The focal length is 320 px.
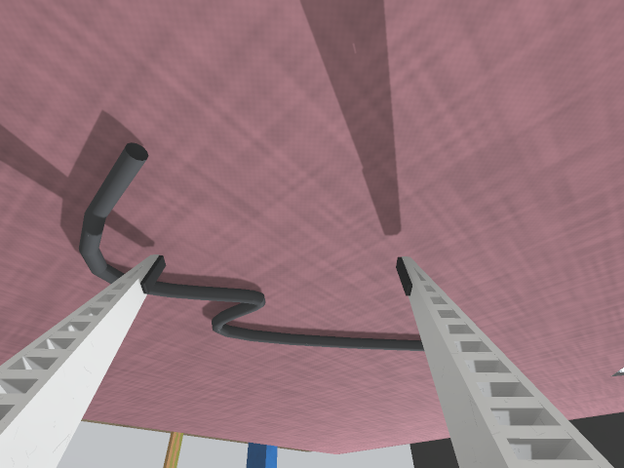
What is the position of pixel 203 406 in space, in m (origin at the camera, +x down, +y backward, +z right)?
(0.164, -0.309, -0.103)

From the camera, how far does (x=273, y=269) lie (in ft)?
0.46

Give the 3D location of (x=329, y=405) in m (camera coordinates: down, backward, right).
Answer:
(0.167, -0.318, 0.017)

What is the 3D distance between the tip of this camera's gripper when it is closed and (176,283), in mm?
54

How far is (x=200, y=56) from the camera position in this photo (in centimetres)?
7.6

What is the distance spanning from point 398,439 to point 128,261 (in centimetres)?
49.0

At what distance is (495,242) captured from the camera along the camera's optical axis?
5.16 inches

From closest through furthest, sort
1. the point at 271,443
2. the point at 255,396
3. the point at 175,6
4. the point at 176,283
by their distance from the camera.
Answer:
1. the point at 175,6
2. the point at 176,283
3. the point at 255,396
4. the point at 271,443

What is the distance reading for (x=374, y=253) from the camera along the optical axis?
0.14 m

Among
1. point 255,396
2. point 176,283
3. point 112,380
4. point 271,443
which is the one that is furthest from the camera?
point 271,443

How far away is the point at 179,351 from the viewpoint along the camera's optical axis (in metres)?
0.21

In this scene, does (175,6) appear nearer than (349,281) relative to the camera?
Yes

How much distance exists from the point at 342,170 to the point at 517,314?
0.478ft

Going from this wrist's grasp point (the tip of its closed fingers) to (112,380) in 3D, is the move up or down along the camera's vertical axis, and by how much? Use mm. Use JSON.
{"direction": "down", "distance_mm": 101}

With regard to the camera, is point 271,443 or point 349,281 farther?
point 271,443

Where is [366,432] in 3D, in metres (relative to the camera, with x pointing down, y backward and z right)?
(0.262, -0.429, 0.071)

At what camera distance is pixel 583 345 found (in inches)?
8.57

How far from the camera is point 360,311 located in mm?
173

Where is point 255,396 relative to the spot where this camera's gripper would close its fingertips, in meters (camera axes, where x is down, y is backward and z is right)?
(0.133, -0.160, -0.037)

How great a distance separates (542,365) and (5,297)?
339 millimetres

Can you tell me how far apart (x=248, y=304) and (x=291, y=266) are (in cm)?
3.3

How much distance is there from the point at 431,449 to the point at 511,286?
31.06 inches

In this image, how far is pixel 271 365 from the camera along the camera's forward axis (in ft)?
0.76

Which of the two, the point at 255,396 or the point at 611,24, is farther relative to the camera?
the point at 255,396

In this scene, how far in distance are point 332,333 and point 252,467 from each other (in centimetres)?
191.1

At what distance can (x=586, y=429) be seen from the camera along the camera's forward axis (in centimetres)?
60.6

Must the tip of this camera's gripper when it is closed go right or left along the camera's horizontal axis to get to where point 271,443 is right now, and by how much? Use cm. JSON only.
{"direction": "left", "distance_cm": 4.7}
